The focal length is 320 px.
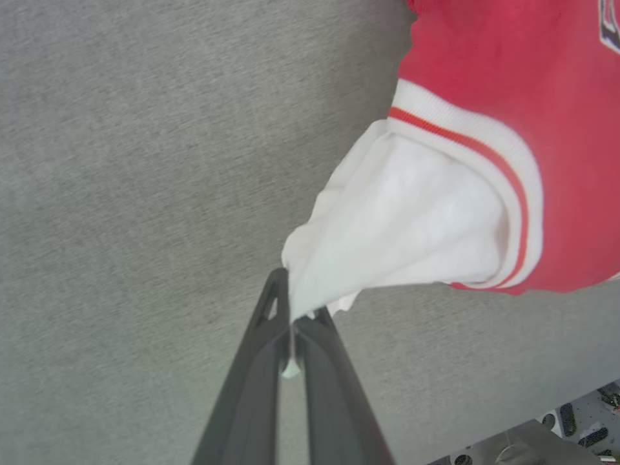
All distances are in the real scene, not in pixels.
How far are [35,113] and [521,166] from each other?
0.21m

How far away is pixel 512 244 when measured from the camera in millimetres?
104

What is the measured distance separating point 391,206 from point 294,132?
0.09 m

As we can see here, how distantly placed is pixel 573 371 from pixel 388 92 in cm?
22.9

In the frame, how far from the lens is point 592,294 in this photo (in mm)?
210

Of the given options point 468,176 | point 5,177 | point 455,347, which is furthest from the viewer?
point 455,347

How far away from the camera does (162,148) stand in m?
0.16

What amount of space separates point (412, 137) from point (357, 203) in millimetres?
29

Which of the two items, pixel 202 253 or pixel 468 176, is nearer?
pixel 468 176

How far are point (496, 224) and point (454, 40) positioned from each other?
65 mm

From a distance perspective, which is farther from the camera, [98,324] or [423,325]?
[423,325]

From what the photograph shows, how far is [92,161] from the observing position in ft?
0.51

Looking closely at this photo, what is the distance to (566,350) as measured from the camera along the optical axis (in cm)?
21.3

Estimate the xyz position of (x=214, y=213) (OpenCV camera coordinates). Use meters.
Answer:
(-0.050, -0.010, 0.165)

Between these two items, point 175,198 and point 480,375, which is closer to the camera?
point 175,198

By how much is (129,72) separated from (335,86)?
0.345 feet

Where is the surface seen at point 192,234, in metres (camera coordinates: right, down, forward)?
(-0.062, 0.001, 0.164)

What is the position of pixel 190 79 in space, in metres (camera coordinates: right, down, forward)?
(-0.061, -0.078, 0.160)

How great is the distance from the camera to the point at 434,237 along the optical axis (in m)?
0.10

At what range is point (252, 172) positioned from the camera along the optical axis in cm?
16.6

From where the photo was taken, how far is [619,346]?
22.1cm

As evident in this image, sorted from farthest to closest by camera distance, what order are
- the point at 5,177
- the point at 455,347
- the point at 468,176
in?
the point at 455,347
the point at 5,177
the point at 468,176

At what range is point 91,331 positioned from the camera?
0.16 m
